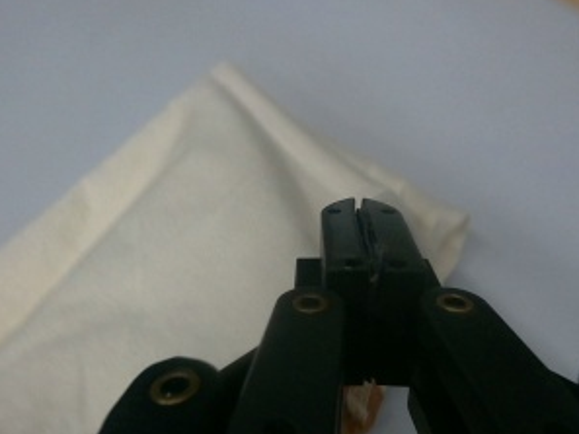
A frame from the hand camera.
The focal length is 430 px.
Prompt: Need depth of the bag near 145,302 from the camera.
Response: That's 0.159 m.

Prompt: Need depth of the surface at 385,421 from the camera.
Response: That's 0.134 m.

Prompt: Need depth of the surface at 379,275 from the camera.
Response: That's 0.081 m.

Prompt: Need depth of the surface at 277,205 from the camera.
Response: That's 0.173 m.

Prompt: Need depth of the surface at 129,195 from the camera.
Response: That's 0.180 m.

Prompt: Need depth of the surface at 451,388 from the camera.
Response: That's 0.060 m.

